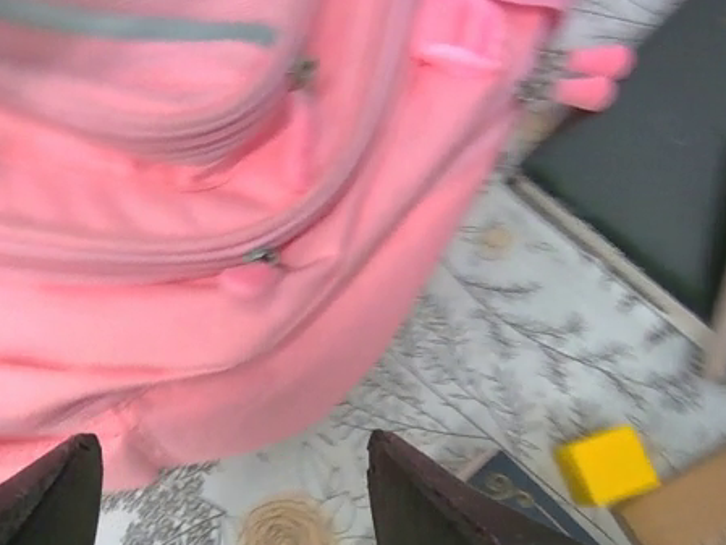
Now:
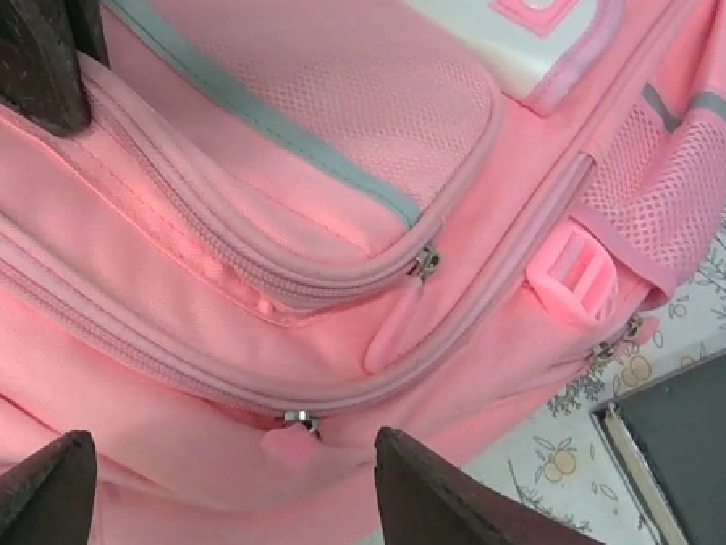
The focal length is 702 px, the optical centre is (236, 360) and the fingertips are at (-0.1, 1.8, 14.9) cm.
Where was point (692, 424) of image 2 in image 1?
[600, 152]
